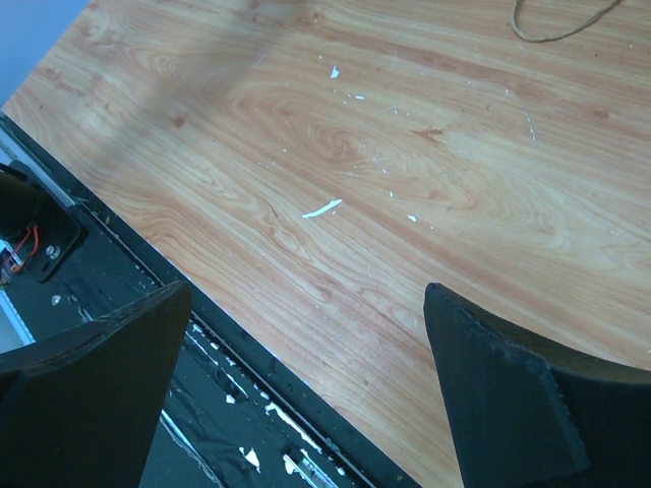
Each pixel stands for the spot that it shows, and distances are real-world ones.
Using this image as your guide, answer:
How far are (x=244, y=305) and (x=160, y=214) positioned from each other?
140 millimetres

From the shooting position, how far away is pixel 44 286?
39.3cm

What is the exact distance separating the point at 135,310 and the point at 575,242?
244mm

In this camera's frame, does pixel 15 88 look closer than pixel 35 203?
No

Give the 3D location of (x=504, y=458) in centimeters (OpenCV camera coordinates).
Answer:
(4.0, 4.8, 8.6)

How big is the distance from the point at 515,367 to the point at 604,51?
296mm

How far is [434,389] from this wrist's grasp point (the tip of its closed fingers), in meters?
0.136

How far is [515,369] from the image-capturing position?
81mm

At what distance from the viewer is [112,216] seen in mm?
404

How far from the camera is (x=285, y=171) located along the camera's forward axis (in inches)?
13.39

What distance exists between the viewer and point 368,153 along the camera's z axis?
1.037 feet

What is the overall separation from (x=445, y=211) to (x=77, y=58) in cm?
55.7

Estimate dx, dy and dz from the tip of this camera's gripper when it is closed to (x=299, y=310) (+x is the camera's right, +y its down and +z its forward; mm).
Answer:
(-10, 31, 140)

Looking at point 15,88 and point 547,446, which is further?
point 15,88

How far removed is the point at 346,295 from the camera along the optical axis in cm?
28.0

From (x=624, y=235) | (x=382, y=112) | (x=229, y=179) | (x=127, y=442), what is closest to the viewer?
(x=127, y=442)

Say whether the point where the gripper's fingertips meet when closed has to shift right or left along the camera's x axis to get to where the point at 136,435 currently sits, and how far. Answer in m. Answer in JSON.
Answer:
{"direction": "left", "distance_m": 0.045}

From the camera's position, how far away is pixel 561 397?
65mm

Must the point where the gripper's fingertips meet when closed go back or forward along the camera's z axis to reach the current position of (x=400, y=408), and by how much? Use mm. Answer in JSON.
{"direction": "forward", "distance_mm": 93}

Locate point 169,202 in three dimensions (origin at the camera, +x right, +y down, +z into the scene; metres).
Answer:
(-0.147, -0.037, 0.378)

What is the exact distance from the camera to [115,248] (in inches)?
15.13

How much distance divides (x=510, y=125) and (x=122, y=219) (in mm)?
358

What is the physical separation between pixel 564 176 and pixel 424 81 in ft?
0.434

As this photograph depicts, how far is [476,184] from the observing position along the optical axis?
10.81 inches

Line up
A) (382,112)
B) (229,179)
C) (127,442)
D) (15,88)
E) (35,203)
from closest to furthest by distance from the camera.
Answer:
(127,442)
(382,112)
(229,179)
(35,203)
(15,88)

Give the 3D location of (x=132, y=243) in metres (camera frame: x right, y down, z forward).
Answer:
(-0.183, 0.002, 0.379)
